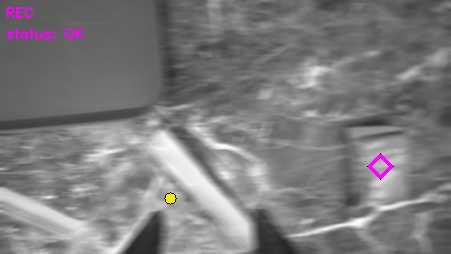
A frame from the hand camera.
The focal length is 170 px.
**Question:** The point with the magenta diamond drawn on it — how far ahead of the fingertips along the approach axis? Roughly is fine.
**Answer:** 6 centimeters

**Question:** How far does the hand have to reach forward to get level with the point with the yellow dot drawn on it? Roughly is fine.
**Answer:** 6 centimeters

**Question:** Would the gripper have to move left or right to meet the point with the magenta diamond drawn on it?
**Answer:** right

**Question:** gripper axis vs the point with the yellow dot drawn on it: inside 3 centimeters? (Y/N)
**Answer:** N

